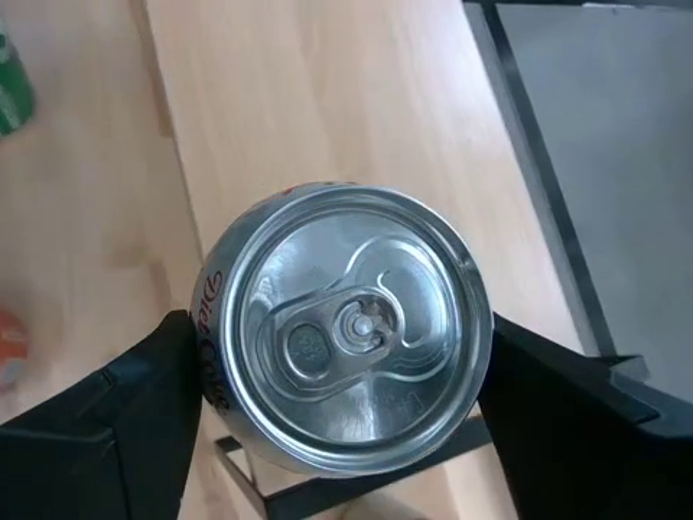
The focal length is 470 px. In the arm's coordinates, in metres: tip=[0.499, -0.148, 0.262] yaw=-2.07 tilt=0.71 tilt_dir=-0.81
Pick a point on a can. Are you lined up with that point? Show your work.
Can: at (344, 344)
Going straight down, the gripper lands at: (352, 336)
Offset right in the picture ~ -0.008 m
Offset up in the picture ~ -0.004 m
Picture right, in the arm's axes = (cos(yaw), sin(yaw)) = (cos(-2.07), sin(-2.07)) = (-0.479, -0.878)
Picture up, in the arm's axes = (-sin(yaw), cos(yaw)) = (0.878, -0.479)
Move = offset right * picture right + offset up * picture up = -0.008 * (-0.479, -0.878) + (-0.004) * (0.878, -0.479) = (0.000, 0.009) m
New position = tip + move = (0.499, -0.148) + (0.000, 0.009) = (0.499, -0.139) m
Distance to move = sqrt(0.000**2 + 0.009**2) = 0.009 m
Lined up (within 0.02 m)? 0.009 < 0.02, so yes
